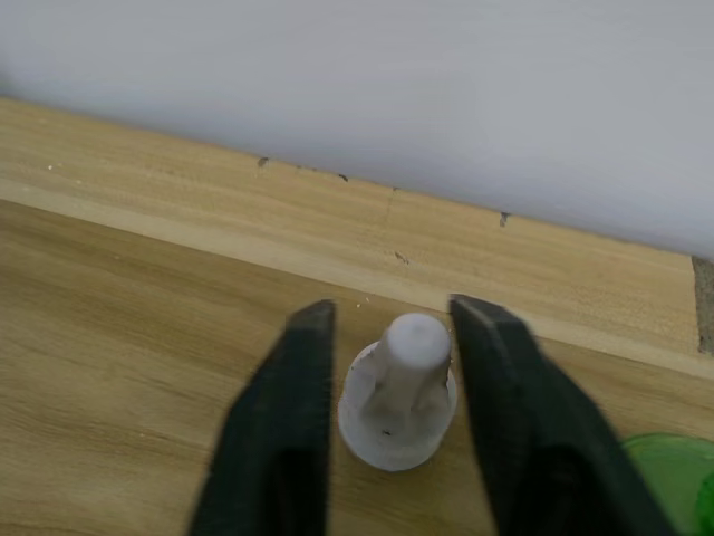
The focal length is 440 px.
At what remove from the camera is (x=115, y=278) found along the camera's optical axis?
0.134 m

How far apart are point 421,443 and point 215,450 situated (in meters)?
0.049

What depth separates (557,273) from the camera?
0.490 feet

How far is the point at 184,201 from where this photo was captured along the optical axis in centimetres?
15.7

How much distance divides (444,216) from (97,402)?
0.125 metres

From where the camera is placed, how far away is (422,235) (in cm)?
15.6

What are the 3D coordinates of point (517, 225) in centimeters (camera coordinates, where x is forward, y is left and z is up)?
(16.3, -6.0, 1.6)

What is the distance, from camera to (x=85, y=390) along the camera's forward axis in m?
0.112

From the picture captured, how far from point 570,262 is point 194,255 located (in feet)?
0.424

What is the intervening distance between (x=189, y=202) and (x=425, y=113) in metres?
0.099

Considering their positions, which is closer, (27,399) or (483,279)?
(27,399)

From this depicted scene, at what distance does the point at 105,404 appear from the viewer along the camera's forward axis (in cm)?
11.1

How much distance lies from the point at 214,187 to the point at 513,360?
129 millimetres

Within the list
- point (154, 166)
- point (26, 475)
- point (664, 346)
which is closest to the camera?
point (26, 475)

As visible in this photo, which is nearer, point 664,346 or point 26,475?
point 26,475

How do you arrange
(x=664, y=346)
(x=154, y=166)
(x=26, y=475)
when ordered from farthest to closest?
(x=154, y=166) > (x=664, y=346) > (x=26, y=475)

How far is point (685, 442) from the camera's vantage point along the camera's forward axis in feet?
0.373

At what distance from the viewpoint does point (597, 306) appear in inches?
5.58

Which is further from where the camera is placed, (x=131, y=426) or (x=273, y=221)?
(x=273, y=221)

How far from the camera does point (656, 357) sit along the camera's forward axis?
131 millimetres

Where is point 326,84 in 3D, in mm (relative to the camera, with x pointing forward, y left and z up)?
(173, 12, 73)

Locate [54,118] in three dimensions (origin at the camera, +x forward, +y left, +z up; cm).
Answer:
(17.9, 12.6, 6.2)
